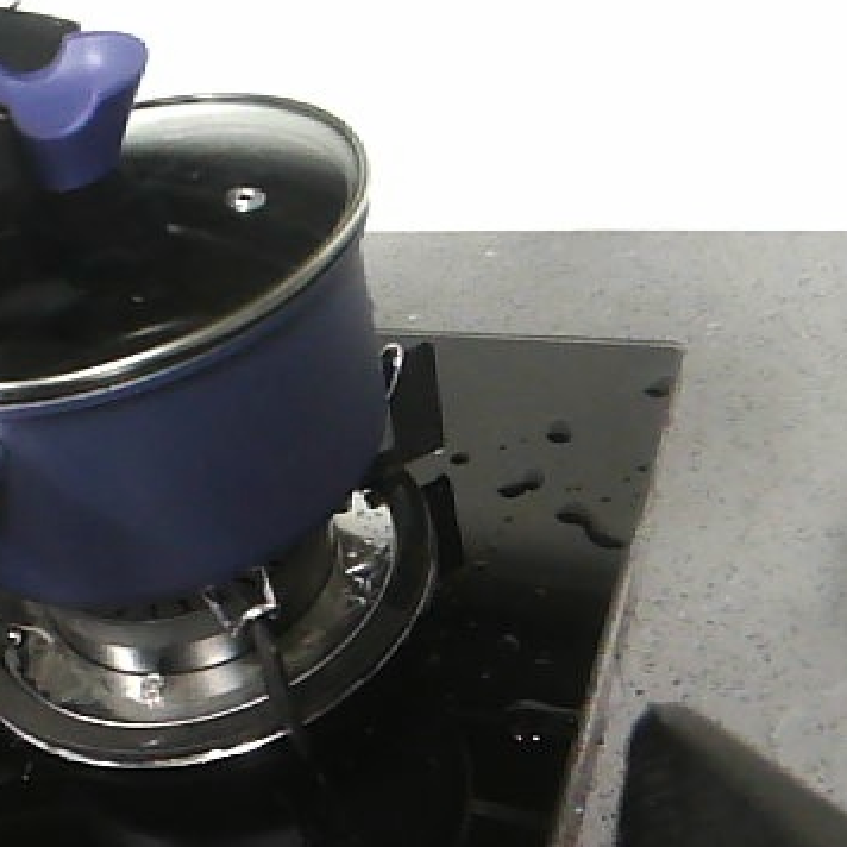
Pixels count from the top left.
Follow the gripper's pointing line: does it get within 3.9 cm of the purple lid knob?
No.
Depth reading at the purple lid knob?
About 31.0 cm.
